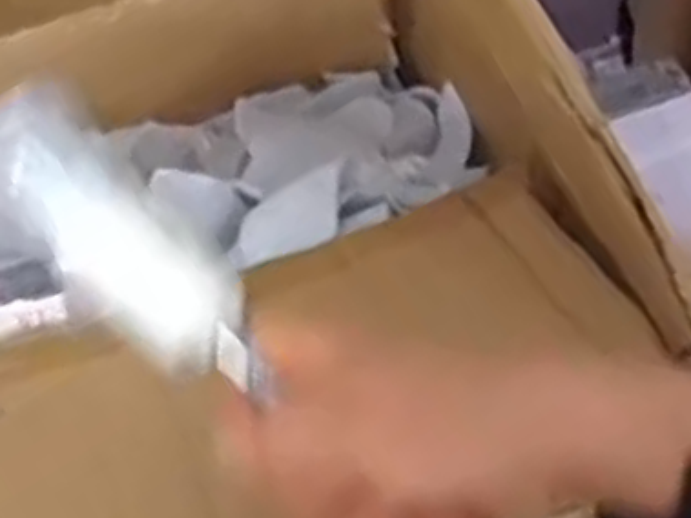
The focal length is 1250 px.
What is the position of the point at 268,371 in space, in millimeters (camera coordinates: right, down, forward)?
(-24, 36, 402)

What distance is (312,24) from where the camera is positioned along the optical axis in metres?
0.675

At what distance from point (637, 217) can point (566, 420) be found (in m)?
0.163

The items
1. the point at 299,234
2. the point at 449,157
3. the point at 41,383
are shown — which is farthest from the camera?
the point at 449,157

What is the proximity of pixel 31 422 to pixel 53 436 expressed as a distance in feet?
0.047

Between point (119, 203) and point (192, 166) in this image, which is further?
point (192, 166)

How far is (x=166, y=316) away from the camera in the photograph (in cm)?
40.1

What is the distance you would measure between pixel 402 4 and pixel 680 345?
31.7cm

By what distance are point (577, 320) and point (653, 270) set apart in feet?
0.125

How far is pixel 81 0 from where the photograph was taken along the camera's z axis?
0.679 meters

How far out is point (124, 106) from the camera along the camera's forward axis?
688 mm

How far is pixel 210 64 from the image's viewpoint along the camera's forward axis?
0.683m

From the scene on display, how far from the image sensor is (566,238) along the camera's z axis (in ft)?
1.814

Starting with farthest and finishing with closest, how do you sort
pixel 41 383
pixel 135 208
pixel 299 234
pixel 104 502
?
pixel 299 234 → pixel 41 383 → pixel 104 502 → pixel 135 208

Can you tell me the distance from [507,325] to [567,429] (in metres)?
0.159

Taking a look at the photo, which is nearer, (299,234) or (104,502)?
(104,502)

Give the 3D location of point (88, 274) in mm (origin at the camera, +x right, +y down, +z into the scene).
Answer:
(-83, 5, 402)

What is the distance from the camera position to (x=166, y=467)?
18.91 inches

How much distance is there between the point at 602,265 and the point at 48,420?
0.244 meters

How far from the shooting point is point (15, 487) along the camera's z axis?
491 millimetres

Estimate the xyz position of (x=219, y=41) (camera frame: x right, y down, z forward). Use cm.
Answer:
(-6.7, -11.6, 66.8)

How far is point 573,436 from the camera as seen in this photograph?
14.32 inches

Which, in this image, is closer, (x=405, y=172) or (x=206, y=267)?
(x=206, y=267)
